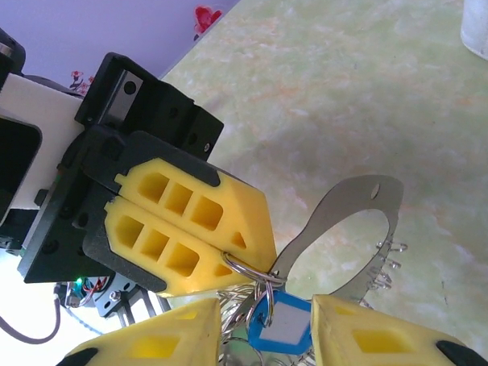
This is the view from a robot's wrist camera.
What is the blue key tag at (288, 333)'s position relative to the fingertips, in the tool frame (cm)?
right by 0.9 cm; down by 2.7 cm; forward by 1.5 cm
